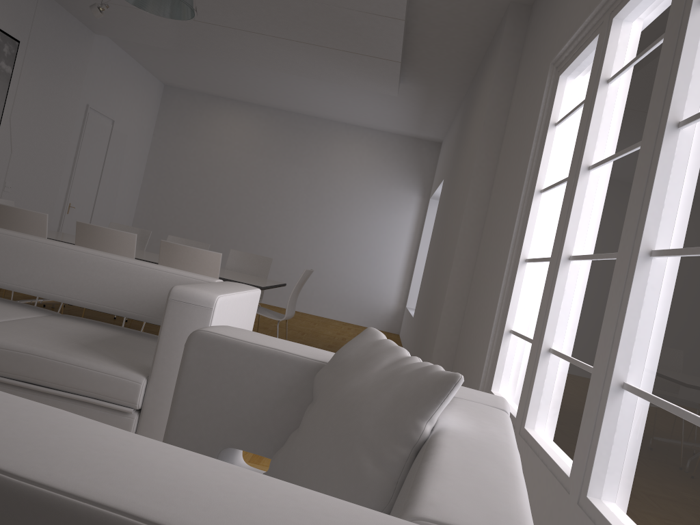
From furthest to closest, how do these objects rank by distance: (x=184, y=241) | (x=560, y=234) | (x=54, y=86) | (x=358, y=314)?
(x=358, y=314) → (x=54, y=86) → (x=184, y=241) → (x=560, y=234)

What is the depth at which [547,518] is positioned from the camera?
211 cm

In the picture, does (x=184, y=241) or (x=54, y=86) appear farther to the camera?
(x=54, y=86)

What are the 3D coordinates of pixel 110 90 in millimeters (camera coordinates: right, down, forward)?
(-3655, -2429, 9245)

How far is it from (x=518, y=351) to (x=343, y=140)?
26.9 ft

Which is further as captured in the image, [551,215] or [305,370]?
[551,215]

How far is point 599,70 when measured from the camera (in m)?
2.70

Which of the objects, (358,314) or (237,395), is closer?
(237,395)

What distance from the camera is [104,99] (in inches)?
360

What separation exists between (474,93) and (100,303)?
4920 millimetres

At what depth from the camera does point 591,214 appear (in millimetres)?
2511

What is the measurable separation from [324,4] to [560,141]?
3125 mm

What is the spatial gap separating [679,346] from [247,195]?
9880 millimetres

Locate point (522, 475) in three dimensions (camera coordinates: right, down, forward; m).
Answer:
(0.24, 0.32, 0.85)

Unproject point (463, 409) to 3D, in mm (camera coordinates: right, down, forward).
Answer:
(220, 309, 1176)

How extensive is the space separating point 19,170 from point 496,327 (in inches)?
244

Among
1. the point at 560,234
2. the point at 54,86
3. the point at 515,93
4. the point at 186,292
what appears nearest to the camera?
the point at 186,292

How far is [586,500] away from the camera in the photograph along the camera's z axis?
1.84 meters

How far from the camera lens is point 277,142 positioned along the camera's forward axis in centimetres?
1099

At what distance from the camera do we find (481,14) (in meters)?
5.44

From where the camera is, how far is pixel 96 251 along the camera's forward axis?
9.44ft

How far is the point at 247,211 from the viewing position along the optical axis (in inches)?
432

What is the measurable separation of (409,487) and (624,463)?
127 cm
